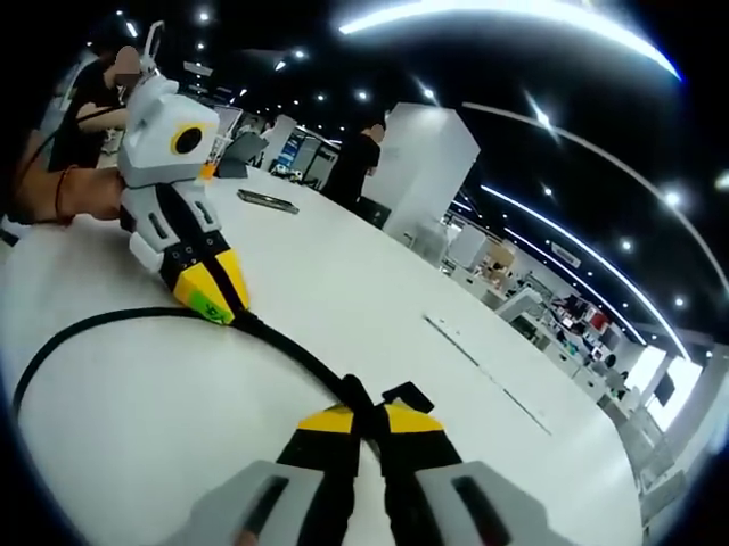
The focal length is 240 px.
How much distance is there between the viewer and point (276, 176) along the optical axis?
1.375 m

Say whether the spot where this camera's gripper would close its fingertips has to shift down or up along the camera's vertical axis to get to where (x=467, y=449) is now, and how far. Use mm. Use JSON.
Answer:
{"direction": "down", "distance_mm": 74}

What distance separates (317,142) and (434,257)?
4.648 metres

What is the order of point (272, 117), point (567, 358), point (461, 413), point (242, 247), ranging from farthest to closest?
point (272, 117) > point (567, 358) > point (242, 247) > point (461, 413)

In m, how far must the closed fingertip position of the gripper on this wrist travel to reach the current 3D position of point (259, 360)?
0.084

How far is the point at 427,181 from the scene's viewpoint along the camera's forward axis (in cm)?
271.1

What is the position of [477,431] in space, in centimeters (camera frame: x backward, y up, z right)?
(-17.7, -13.1, 10.2)

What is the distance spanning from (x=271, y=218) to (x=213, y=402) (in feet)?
1.380

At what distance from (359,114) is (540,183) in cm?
368.4

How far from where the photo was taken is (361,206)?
2821mm

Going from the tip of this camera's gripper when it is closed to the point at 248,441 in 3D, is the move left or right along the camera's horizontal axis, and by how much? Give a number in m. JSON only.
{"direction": "left", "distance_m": 0.069}

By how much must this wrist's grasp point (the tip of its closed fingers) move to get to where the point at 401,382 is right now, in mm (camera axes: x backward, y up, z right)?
(-71, -26, 19)

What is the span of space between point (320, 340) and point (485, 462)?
0.178 m

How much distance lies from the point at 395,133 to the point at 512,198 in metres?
2.894

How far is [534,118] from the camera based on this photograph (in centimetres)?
151.6

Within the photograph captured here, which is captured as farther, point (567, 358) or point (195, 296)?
point (567, 358)

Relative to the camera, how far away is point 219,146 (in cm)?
45.5

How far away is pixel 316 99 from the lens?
12.886 ft

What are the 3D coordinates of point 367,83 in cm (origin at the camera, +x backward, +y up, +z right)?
(-279.0, 331.9, 0.0)

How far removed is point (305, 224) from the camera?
1.775 feet

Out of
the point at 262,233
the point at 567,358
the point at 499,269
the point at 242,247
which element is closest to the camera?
the point at 242,247

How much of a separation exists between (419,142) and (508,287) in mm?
2082

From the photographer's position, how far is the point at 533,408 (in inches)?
10.34

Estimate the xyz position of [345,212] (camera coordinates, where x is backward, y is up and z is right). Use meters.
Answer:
(-1.266, 0.427, -0.119)

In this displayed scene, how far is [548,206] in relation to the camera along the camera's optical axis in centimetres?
330.0

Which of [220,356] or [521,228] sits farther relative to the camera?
[521,228]
